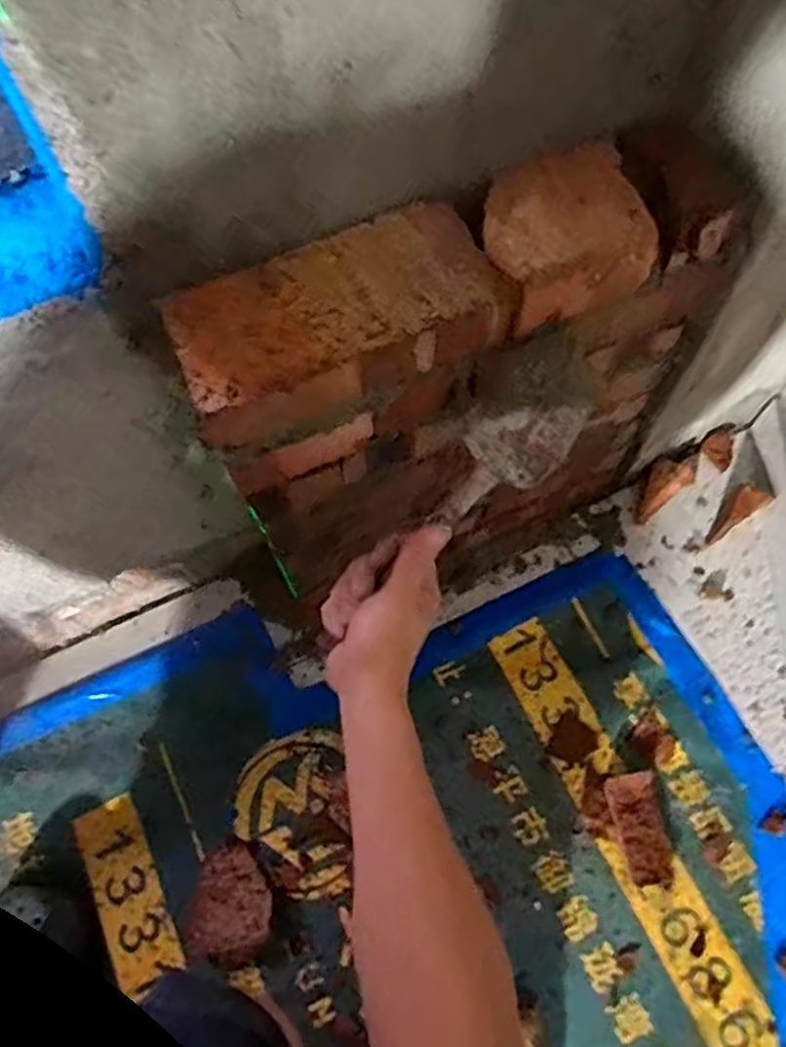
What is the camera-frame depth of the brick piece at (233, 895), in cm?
73.4
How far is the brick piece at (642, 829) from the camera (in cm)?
75.9
